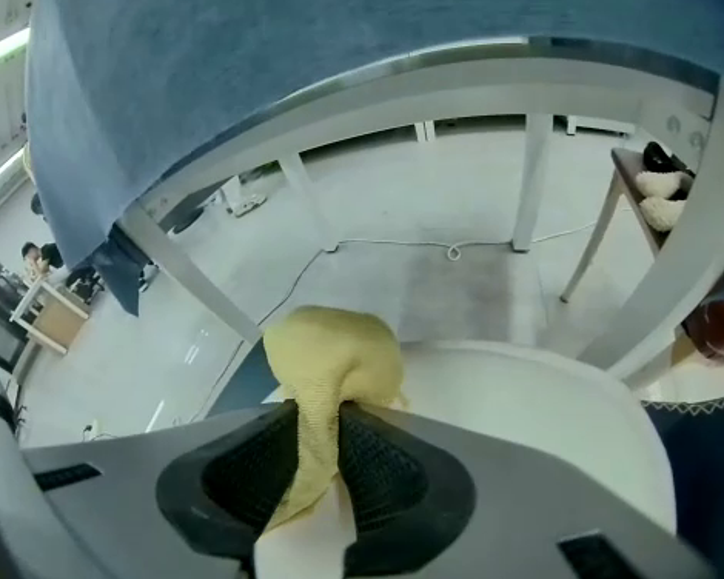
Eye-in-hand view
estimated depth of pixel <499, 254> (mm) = 745
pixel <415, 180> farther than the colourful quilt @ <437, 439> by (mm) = not visible
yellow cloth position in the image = <330, 356>
